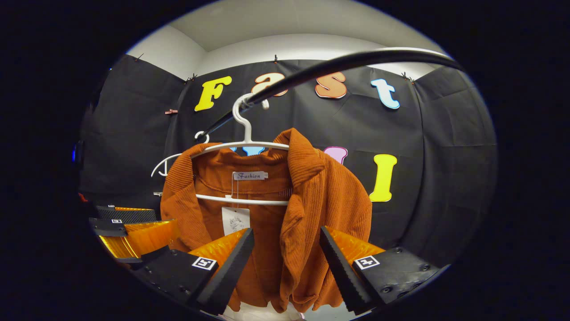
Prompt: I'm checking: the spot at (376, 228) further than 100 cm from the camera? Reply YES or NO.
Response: NO

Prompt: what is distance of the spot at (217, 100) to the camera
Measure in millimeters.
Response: roughly 806 mm

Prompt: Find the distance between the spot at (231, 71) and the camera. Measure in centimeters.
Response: roughly 82.1 cm

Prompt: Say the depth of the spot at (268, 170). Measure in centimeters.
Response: roughly 22.5 cm

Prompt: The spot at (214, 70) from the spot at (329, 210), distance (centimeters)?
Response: roughly 139.7 cm

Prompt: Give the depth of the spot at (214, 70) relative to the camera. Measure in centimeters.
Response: roughly 87.1 cm

